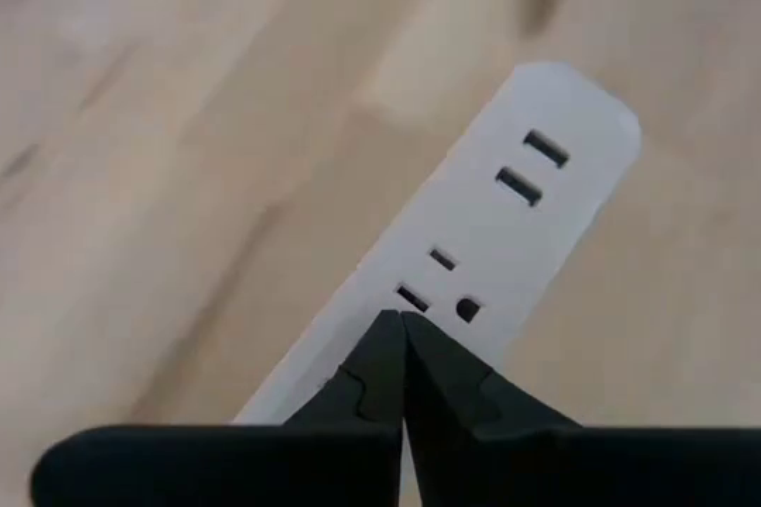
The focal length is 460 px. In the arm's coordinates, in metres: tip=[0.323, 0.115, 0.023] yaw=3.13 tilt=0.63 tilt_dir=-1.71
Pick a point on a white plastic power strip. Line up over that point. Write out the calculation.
White plastic power strip: at (498, 241)
Where the gripper would land: (386, 345)
Offset right in the picture ≈ 0.022 m
Offset up in the picture ≈ 0.022 m
Picture right, in the arm's axes = (cos(yaw), sin(yaw)) = (cos(3.13), sin(3.13)) = (-1.000, 0.012)
Picture up, in the arm's axes = (-sin(yaw), cos(yaw)) = (-0.012, -1.000)
Move = offset right * picture right + offset up * picture up = 0.022 * (-1.000, 0.012) + 0.022 * (-0.012, -1.000) = (-0.022, -0.022) m
Target = tip + move = (0.323, 0.115) + (-0.022, -0.022) = (0.301, 0.093) m
Distance to move = sqrt((-0.022)^2 + (-0.022)^2) = 0.031 m
Lined up to begin with (within 0.02 m)? 0.031 >= 0.02, so no
